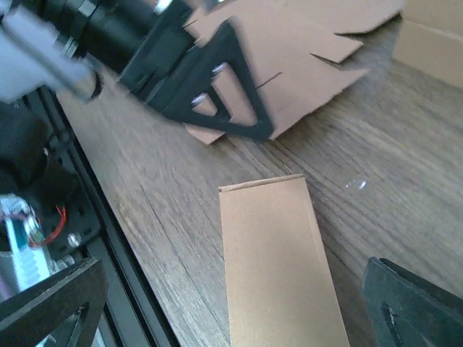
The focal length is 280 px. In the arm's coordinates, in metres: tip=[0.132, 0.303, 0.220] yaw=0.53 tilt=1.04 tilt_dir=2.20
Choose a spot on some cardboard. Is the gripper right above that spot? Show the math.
Cardboard: pixel (283, 303)
Where the gripper would land: (269, 325)
Error right in the image ~ 0.014 m
Error up in the image ~ 0.015 m
Image right, in the arm's axes = (cos(yaw), sin(yaw)) = (cos(0.53), sin(0.53)) = (0.863, 0.506)
Image up, in the arm's axes = (-sin(yaw), cos(yaw)) = (-0.506, 0.863)
Move = error right * image right + error up * image up = 0.014 * (0.863, 0.506) + 0.015 * (-0.506, 0.863) = (0.004, 0.020) m
New position = tip + move = (0.132, 0.303) + (0.004, 0.020) = (0.136, 0.323) m
Distance to move = sqrt(0.004**2 + 0.020**2) = 0.02040 m
Lined up (within 0.02 m)? 0.02040 >= 0.02, so no
